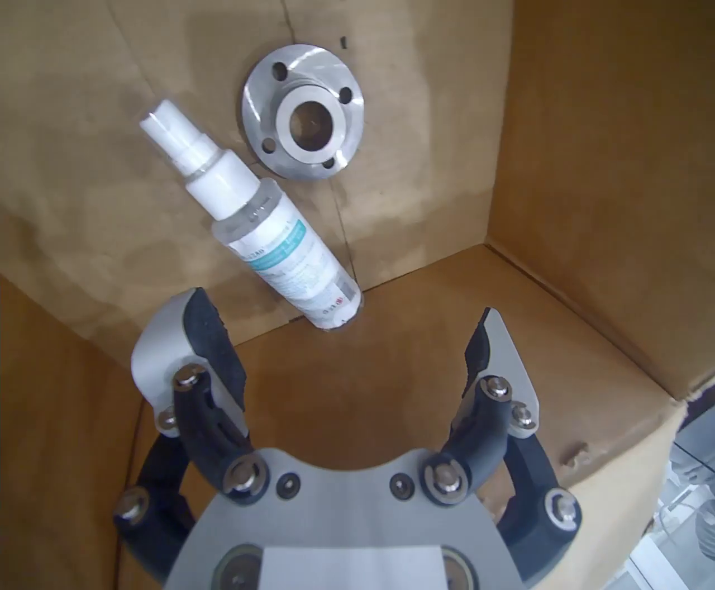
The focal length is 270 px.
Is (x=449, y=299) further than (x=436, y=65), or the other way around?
(x=449, y=299)

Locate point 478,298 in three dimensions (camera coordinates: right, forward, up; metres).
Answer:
(0.091, 0.184, -0.001)

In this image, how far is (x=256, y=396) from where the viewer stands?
17.3 centimetres

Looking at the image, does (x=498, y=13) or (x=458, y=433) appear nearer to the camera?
(x=458, y=433)

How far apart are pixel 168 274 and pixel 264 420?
0.105 m

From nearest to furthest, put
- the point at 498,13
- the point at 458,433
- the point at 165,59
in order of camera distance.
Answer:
the point at 458,433
the point at 165,59
the point at 498,13

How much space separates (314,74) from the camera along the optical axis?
4.52 inches

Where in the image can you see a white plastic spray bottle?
[269, 234]

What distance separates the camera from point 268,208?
11.8 cm

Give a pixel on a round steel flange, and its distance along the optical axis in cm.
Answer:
(303, 113), 12.7 cm

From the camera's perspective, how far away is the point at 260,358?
19.2cm

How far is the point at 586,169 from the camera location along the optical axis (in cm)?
12.4

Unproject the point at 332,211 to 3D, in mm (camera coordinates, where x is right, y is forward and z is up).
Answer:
(-9, 162, 52)

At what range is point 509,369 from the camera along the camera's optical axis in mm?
91

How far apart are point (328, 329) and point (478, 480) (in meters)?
0.141

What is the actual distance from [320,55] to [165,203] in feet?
0.333

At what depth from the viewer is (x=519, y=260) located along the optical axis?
0.624 feet

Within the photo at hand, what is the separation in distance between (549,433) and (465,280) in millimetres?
109

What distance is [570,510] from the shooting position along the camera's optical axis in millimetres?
60
